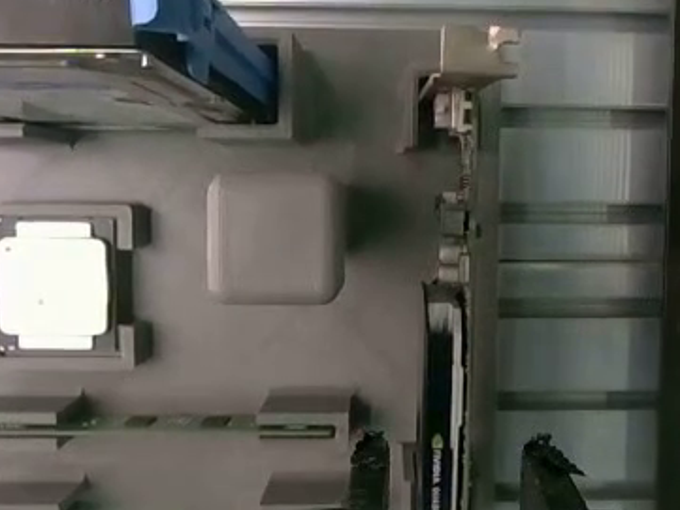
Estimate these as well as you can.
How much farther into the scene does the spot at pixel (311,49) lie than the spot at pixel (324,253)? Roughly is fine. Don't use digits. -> five inches
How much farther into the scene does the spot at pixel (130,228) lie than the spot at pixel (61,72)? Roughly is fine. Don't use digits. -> five inches
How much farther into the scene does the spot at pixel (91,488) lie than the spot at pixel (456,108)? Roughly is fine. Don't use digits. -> four inches
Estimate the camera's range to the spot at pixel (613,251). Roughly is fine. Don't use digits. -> twelve inches
